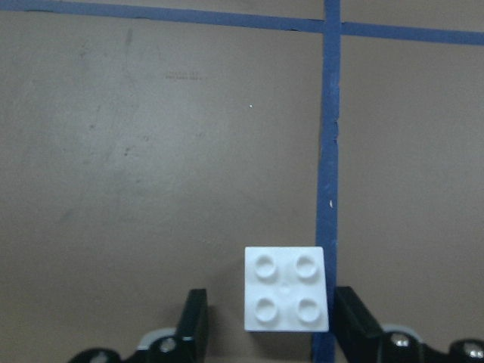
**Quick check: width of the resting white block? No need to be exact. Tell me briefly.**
Something like 3 cm.

